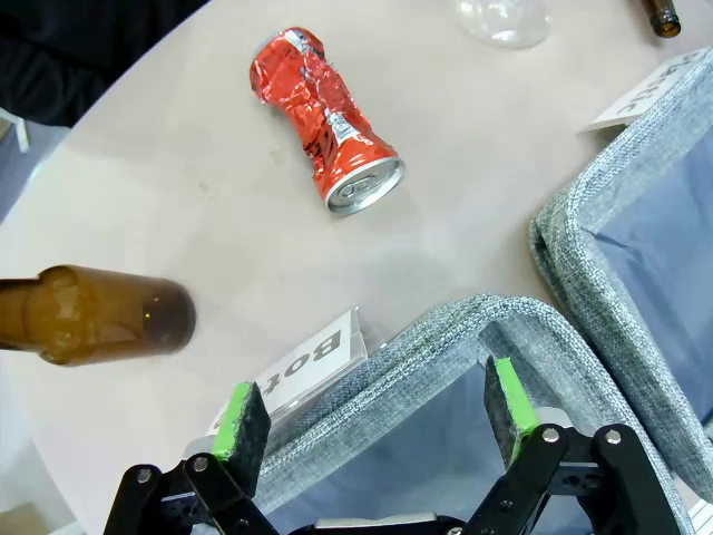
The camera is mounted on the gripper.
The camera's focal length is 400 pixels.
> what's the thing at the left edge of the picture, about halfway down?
it's a brown glass bottle lying on its side.
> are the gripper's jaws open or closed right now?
they're open
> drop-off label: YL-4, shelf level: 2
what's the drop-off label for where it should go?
the drop-off label is YL-4.
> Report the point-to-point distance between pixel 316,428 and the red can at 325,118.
16.7 cm
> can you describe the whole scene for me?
a gripper with black fingers and green-edged pads is over a pale table, with a crushed red can and some brown glass bottles lying on it. two grey fabric bins with blue-grey insides sit at the lower and right side, each with a sign beside it. there's also something clear near the top edge.
